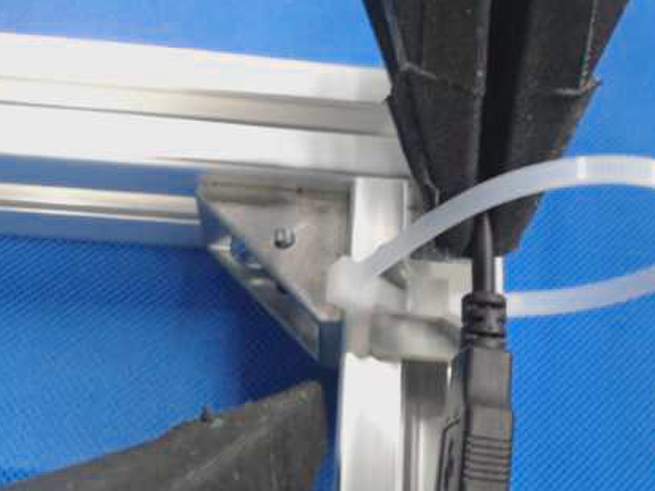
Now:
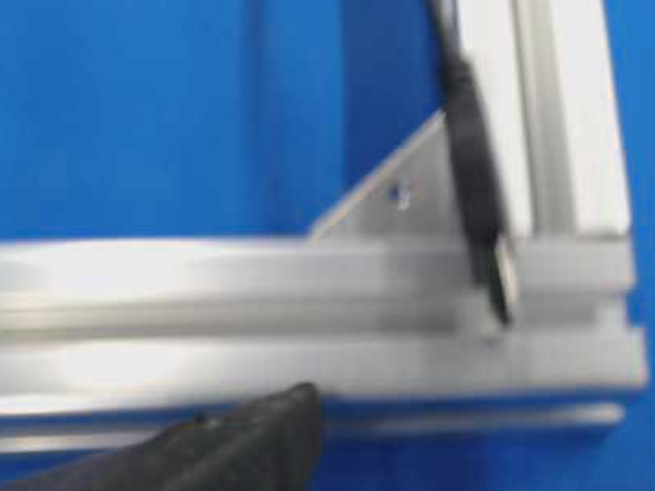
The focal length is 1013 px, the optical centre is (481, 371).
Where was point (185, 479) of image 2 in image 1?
on the gripper
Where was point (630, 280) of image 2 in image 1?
out of view
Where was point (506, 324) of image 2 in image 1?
out of view
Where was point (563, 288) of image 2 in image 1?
out of view
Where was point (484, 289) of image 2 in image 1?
out of view
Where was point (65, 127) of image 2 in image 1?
out of view
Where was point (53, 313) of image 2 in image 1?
out of view
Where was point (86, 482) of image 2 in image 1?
on the gripper
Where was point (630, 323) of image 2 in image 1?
out of view
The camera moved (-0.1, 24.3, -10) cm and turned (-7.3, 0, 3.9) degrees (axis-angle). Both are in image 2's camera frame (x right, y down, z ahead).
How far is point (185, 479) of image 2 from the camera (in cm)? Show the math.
Match in image 1: it moves with the camera, so can't triangulate
Depth by eye ≈ 10.3 cm
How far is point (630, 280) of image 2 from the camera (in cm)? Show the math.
Match in image 1: out of view, so can't triangulate
Depth by eye ≈ 18.8 cm
